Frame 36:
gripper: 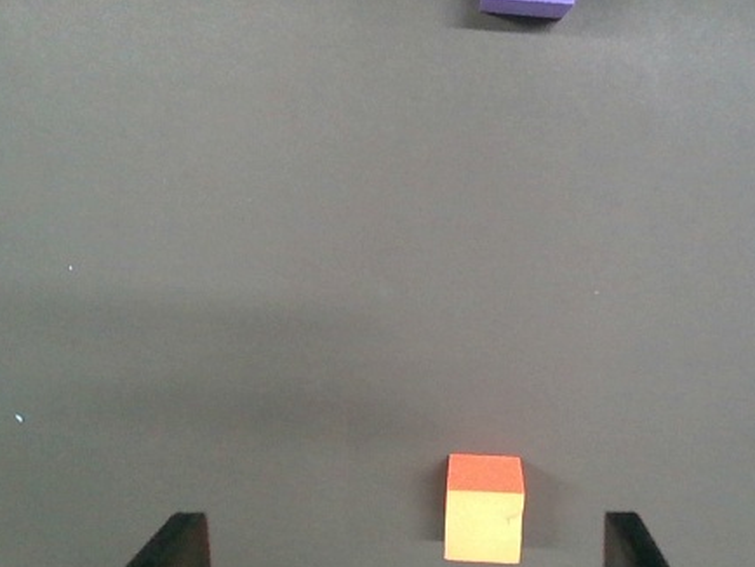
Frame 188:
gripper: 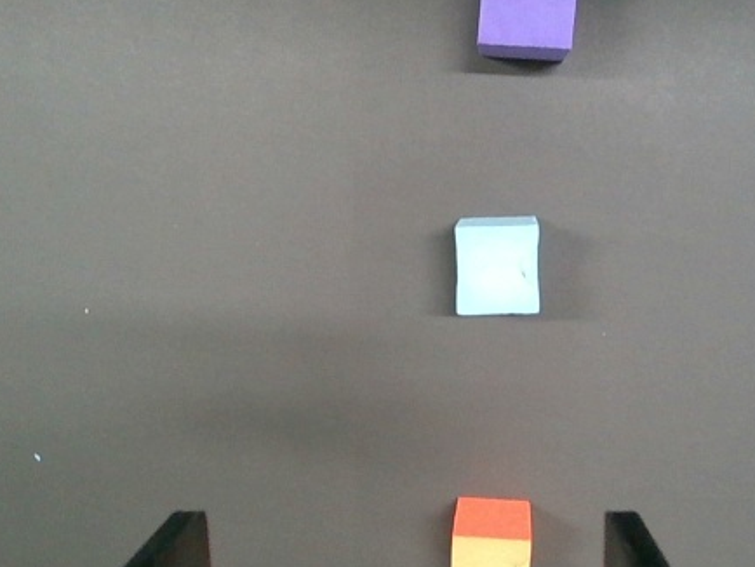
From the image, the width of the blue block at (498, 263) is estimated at 5.6cm.
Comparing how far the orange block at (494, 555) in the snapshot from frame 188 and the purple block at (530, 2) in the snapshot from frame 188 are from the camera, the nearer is the purple block.
